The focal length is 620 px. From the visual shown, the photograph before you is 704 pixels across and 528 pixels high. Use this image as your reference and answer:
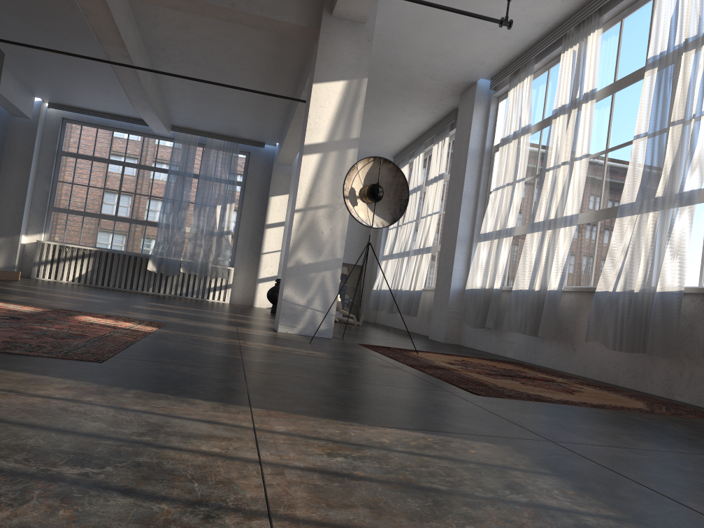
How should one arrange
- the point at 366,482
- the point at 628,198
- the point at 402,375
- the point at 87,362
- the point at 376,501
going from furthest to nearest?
1. the point at 628,198
2. the point at 402,375
3. the point at 87,362
4. the point at 366,482
5. the point at 376,501

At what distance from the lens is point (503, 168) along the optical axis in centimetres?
848

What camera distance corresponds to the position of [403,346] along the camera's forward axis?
6.92 metres

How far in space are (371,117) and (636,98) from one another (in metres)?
6.57

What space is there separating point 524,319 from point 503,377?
2.28 meters

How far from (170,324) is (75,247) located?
32.1ft

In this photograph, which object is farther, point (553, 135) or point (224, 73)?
point (224, 73)

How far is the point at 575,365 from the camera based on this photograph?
6.01 meters

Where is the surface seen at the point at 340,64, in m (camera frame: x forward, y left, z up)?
(6.80, 0.13, 2.17)

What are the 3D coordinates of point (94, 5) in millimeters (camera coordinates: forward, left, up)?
(7542, 3042, 3059)

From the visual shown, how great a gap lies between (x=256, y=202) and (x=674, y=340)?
12.1m

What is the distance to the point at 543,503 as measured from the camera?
1437mm

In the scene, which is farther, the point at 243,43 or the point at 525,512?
the point at 243,43

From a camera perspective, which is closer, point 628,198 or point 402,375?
point 402,375

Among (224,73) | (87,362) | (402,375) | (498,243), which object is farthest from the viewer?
(224,73)

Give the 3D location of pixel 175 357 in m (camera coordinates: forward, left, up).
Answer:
(3.31, 0.93, -0.50)

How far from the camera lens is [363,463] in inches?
63.3

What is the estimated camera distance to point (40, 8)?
358 inches

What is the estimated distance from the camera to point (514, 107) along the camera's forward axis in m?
8.45

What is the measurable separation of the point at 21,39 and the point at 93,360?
971 centimetres

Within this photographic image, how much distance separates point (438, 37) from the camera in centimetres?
806

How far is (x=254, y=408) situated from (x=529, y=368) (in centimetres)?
432

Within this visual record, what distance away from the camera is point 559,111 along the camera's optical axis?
707cm
